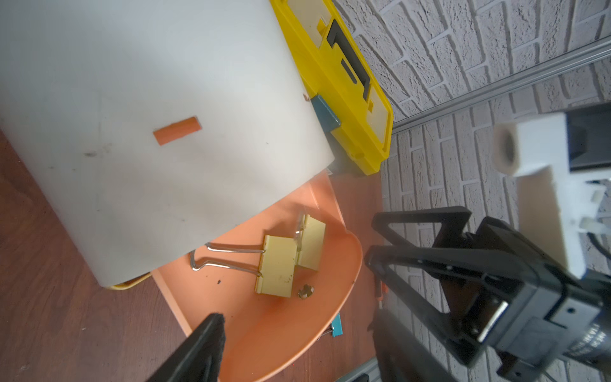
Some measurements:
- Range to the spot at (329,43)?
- 0.353 metres
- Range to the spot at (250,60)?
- 0.143 metres
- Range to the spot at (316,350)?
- 0.475 metres
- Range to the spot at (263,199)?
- 0.134 metres
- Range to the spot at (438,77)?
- 0.607 metres
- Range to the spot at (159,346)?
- 0.287 metres
